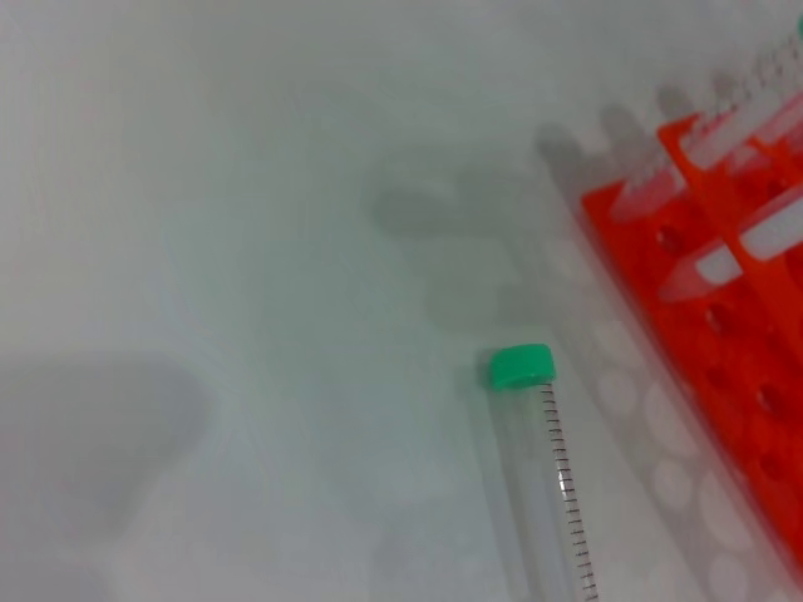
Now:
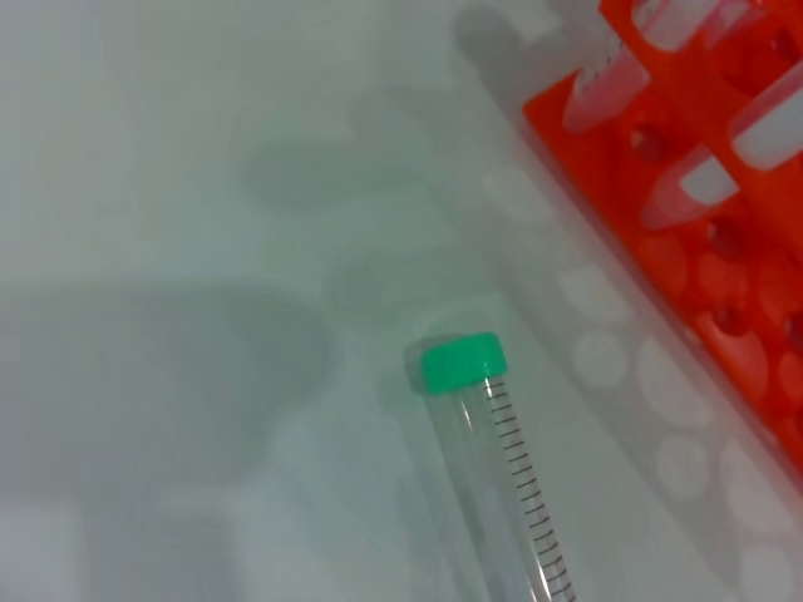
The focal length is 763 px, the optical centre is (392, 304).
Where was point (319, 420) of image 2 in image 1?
[412, 390]
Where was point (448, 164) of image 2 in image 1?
[521, 228]
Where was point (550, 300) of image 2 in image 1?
[586, 340]
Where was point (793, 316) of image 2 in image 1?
[764, 389]
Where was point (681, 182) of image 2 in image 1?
[697, 264]
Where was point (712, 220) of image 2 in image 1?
[710, 306]
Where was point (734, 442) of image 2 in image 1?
[712, 475]
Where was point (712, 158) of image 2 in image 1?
[724, 247]
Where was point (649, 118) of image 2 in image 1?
[671, 223]
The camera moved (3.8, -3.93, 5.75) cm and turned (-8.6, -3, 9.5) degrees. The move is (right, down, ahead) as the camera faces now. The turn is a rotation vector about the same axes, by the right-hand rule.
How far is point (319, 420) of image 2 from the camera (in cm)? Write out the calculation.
Same point in image 1: (412, 390)
Lens distortion: small
With the camera's turn undone = (412, 390) rotated by (8.6, 3, -9.5) degrees = (456, 268)
Parallax in y = 268 - 420 = -152 px
Pixels from centre = 268 - 304 = -36 px
Depth = (focal length * move down - pixels from centre * move ahead) / parallax = (763 * (-3.93) - (-36) * 5.75) / (-152) = (-2998.59 - (-207)) / (-152) = -2791.59 / (-152) = 18.4 cm
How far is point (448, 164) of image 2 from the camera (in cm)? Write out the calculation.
Same point in image 1: (521, 228)
Lens distortion: small
With the camera's turn undone = (521, 228) rotated by (8.6, 3, -9.5) degrees = (542, 84)
Parallax in x = 542 - 448 = 94 px
Pixels from centre = 542 - 392 = 150 px
Depth = (focal length * move right - pixels from centre * move ahead) / parallax = (763 * 3.8 - 150 * 5.75) / 94 = (2899.4 - 862.5) / 94 = 2036.9 / 94 = 21.7 cm
